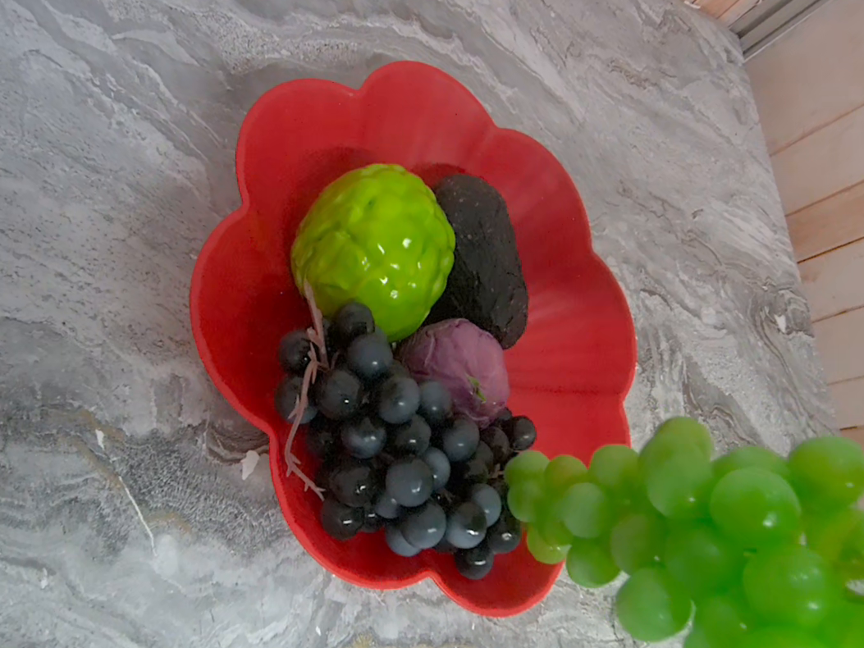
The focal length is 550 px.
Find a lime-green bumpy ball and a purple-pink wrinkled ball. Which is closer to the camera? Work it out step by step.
Lime-green bumpy ball: pixel (377, 239), depth ≈ 22.6 cm
Purple-pink wrinkled ball: pixel (454, 355), depth ≈ 25.6 cm
Comparison: 22.6 < 25.6
Closer to the camera: lime-green bumpy ball
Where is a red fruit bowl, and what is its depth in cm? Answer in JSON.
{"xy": [317, 130], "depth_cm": 25.7}
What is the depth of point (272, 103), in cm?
23.5
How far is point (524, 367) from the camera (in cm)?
34.1
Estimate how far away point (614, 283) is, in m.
0.332
